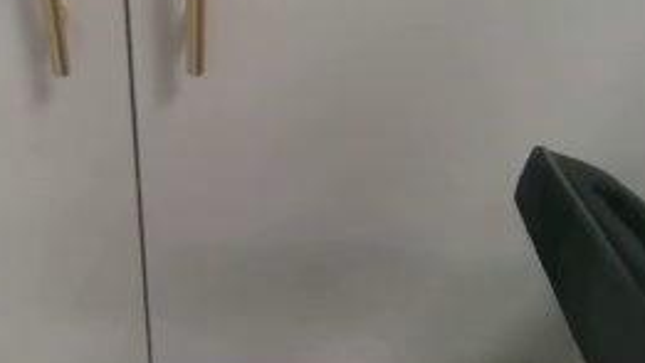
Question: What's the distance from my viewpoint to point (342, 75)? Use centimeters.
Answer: 50.9 cm

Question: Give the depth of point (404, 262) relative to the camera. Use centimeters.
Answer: 66.7 cm

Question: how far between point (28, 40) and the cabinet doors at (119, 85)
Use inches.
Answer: 2.5 in

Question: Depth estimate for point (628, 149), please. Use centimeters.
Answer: 60.4 cm

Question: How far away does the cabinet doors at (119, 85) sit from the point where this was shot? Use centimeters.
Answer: 48.6 cm

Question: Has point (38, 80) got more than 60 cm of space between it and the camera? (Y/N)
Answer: N

